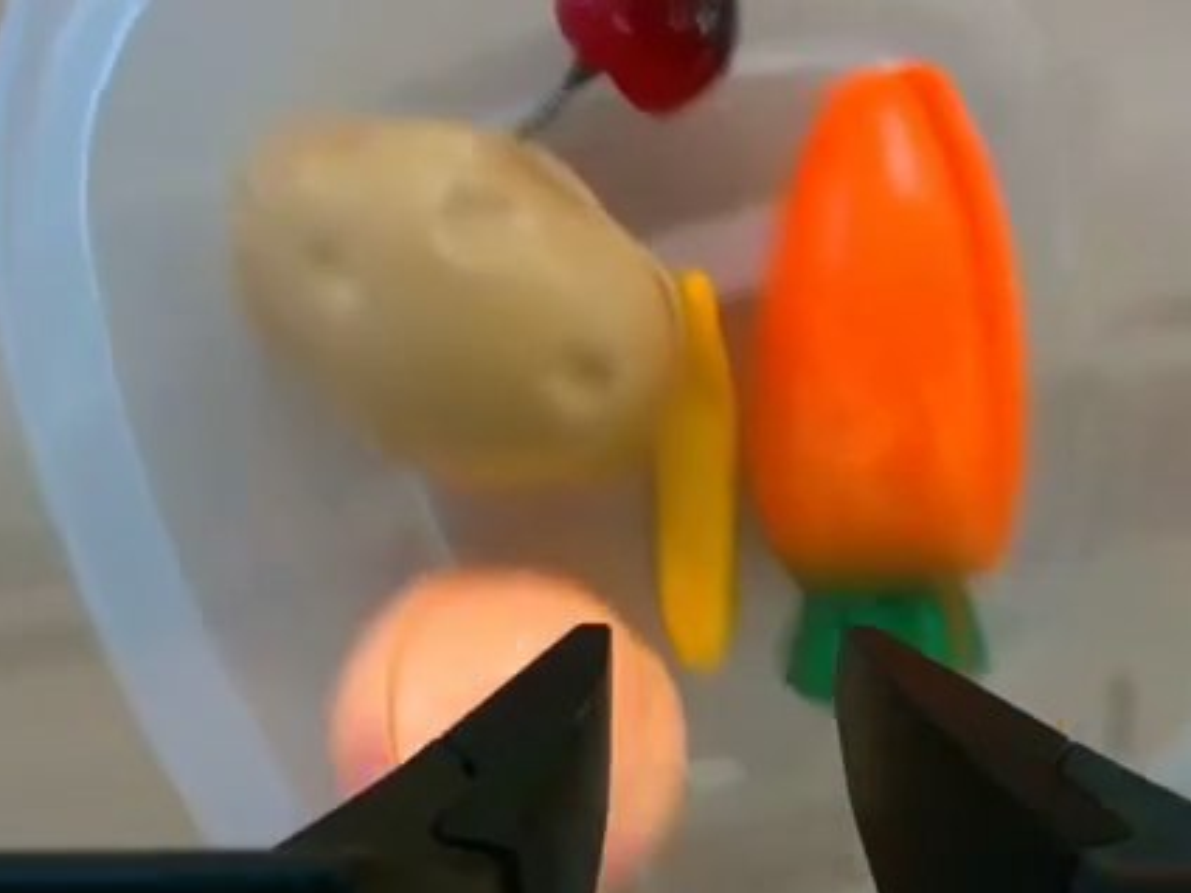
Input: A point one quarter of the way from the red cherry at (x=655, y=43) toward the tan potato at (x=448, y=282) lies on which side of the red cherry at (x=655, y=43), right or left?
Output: left
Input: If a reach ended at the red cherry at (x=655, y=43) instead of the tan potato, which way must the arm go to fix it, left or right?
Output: left
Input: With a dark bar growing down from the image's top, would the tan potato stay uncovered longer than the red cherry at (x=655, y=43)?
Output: yes
